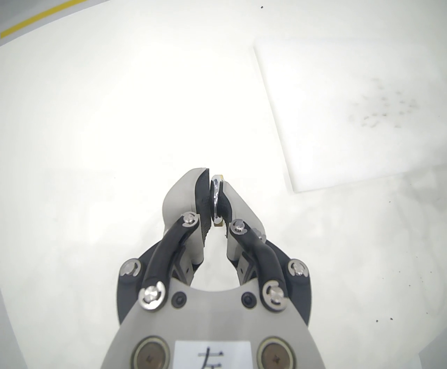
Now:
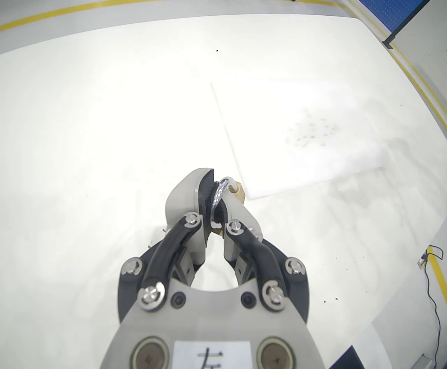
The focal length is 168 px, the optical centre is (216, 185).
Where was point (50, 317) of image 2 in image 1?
[76, 299]
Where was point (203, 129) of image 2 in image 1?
[242, 103]
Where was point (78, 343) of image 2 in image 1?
[102, 328]
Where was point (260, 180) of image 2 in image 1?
[311, 169]
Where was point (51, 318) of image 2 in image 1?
[78, 300]
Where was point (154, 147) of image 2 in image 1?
[185, 126]
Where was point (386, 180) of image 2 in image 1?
out of view
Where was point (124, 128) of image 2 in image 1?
[153, 104]
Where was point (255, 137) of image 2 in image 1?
[308, 113]
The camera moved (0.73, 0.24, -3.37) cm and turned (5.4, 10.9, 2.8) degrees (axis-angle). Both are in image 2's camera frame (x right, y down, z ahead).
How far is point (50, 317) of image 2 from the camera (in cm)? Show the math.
Match in image 1: (76, 299)
Lens distortion: too large to triangulate
Depth ≈ 15.2 cm
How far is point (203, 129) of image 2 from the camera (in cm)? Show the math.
Match in image 1: (242, 103)
Lens distortion: small
With the camera's turn undone = (242, 103) rotated by (-5.4, -10.9, -2.8) degrees = (206, 122)
Shift in y = 122 - 129 = -7 px, too small to triangulate
Depth ≈ 24.0 cm
